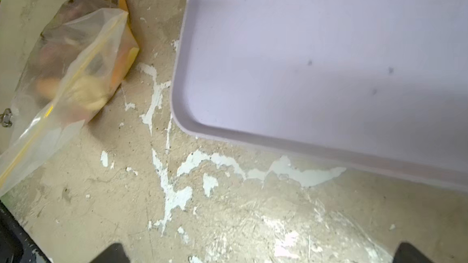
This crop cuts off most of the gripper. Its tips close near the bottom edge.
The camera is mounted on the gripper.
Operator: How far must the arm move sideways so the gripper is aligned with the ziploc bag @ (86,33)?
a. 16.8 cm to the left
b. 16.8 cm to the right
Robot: a.
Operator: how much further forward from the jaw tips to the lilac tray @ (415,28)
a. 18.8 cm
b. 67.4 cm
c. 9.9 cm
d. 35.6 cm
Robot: c.
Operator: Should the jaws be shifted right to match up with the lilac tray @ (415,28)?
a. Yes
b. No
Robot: a.
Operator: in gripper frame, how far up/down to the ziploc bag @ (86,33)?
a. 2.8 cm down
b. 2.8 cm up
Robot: b.
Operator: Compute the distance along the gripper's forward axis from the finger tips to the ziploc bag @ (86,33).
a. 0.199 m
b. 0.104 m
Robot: a.
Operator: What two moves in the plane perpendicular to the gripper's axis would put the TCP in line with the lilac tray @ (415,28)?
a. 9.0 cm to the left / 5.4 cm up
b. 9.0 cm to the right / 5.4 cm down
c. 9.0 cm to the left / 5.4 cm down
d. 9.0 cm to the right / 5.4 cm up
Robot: d.
